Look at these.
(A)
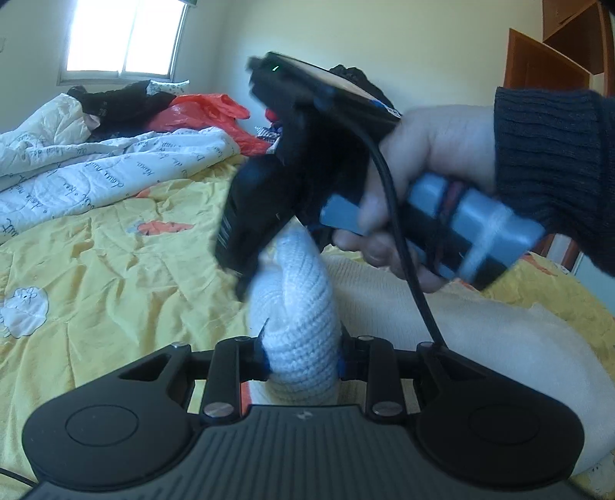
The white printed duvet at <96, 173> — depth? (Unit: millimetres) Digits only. 365
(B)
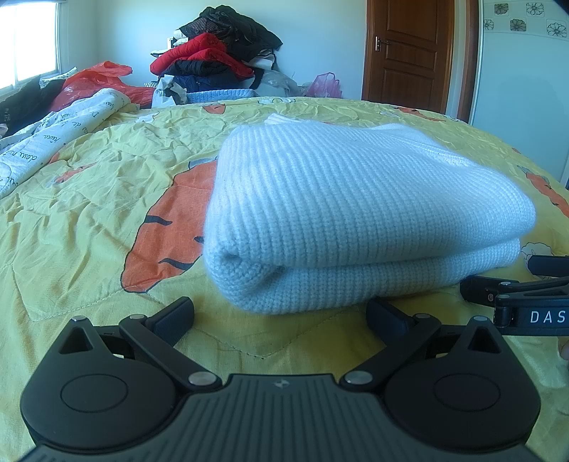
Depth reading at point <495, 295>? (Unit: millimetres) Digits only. 111
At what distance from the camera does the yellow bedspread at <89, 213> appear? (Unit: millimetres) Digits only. 208
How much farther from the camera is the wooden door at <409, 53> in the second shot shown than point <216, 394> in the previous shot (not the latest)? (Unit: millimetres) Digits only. 1679
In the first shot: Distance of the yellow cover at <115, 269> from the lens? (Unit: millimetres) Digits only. 246
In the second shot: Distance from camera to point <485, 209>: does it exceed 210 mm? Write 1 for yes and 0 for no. 0
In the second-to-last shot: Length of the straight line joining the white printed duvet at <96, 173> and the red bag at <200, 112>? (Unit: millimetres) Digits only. 602
